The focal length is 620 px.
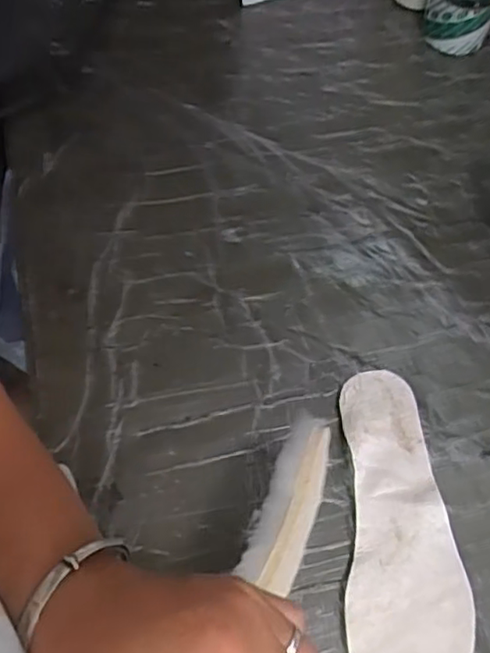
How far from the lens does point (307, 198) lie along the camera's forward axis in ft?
2.127

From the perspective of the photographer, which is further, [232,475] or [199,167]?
[199,167]

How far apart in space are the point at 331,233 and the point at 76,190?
0.264m

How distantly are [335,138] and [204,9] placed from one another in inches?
9.37

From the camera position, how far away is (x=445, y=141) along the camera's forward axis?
2.260 feet

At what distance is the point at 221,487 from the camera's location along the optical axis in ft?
1.674

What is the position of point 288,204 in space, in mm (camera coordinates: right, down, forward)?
(45, -126, 649)

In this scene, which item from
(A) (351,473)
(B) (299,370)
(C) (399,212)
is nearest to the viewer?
(A) (351,473)

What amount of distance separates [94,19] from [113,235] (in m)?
0.334

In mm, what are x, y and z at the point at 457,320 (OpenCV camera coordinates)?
(205, -6, 587)

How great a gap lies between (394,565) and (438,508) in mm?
58

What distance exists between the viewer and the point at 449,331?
581 millimetres

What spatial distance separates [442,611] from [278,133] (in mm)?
510

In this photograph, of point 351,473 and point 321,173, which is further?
point 321,173

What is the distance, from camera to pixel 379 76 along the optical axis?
0.746 m

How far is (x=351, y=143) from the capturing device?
0.696 meters

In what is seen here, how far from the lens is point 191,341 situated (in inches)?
22.70

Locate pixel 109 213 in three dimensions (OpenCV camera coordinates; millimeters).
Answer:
(-135, -113, 635)

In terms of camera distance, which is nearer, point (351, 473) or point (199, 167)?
point (351, 473)

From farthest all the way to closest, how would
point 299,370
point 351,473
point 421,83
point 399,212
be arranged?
point 421,83 → point 399,212 → point 299,370 → point 351,473

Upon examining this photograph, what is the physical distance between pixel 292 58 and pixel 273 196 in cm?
19.4

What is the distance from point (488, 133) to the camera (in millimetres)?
682

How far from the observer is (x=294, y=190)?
656 mm
